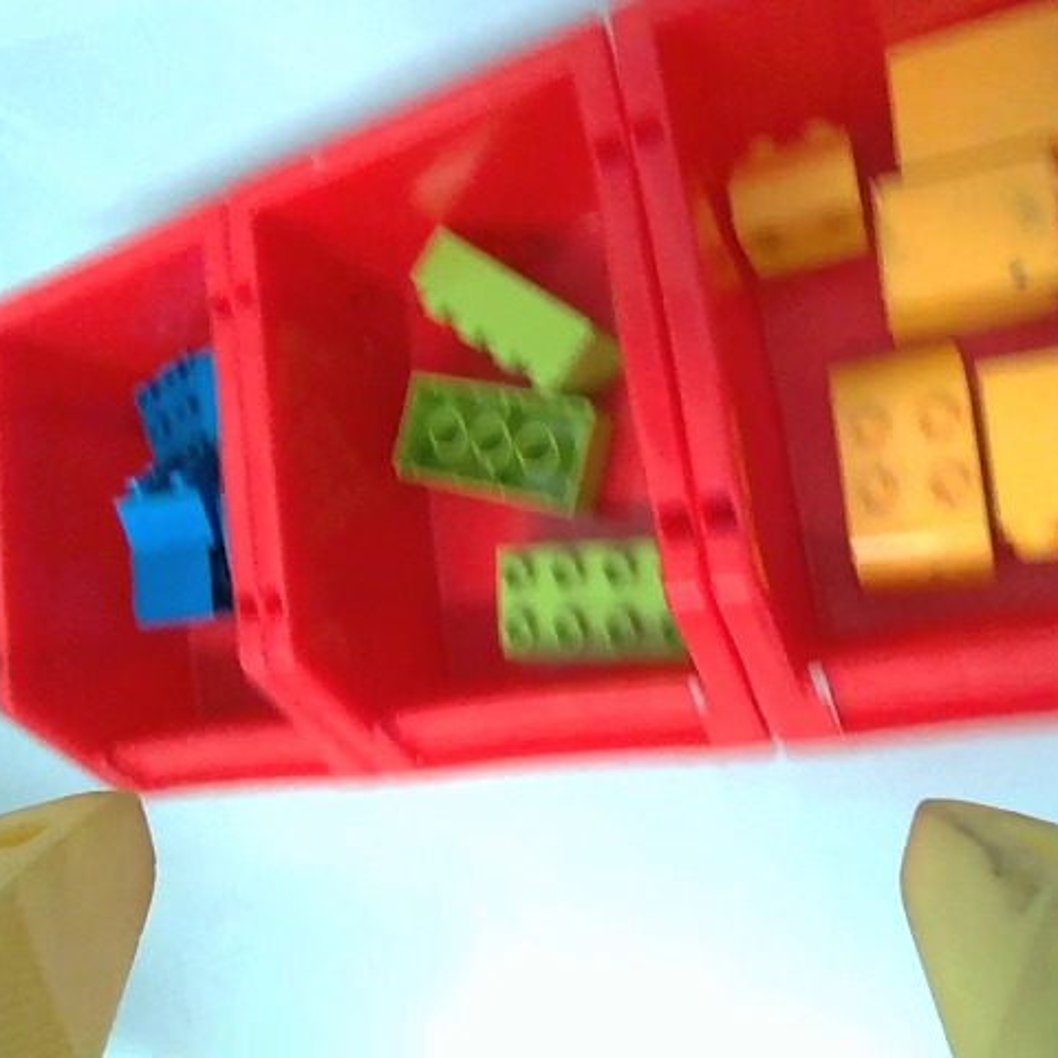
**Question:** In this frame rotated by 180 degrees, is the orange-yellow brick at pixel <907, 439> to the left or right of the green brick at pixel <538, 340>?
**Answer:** left

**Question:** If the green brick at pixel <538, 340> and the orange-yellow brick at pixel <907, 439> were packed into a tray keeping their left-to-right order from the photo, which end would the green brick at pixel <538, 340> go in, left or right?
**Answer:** left

